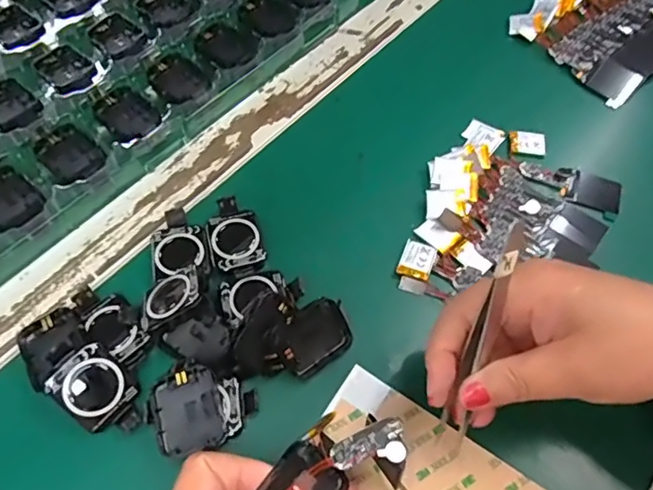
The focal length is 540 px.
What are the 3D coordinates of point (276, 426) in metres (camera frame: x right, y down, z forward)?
(-0.027, 0.097, 0.287)

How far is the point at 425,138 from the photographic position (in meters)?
0.38

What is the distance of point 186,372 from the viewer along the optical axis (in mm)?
276

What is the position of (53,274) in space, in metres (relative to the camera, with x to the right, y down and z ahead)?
(-0.162, 0.018, 0.318)

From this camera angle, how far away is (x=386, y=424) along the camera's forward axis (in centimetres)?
24.0

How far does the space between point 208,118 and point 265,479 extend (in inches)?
9.70

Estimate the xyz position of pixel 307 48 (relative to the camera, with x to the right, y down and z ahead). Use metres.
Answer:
(-0.015, -0.156, 0.427)

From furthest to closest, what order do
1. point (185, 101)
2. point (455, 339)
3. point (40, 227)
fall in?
point (185, 101), point (40, 227), point (455, 339)

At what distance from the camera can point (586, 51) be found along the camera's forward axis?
16.89 inches

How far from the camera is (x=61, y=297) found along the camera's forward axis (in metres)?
0.31

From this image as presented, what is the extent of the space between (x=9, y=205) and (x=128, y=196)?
7.0cm

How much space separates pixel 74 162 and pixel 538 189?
12.14 inches

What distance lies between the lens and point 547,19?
44.1cm

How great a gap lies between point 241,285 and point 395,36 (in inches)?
9.89

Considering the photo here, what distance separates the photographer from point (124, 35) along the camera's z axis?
0.41m

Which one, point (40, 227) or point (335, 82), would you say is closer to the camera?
point (40, 227)

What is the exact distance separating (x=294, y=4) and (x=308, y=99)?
0.315ft

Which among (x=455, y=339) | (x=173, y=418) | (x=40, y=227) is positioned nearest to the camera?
(x=455, y=339)

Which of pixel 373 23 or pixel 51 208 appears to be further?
pixel 373 23

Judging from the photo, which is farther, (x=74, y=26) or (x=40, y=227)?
(x=74, y=26)

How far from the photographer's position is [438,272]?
0.33 metres

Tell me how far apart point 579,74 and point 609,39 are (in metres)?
0.04

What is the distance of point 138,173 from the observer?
0.35 m
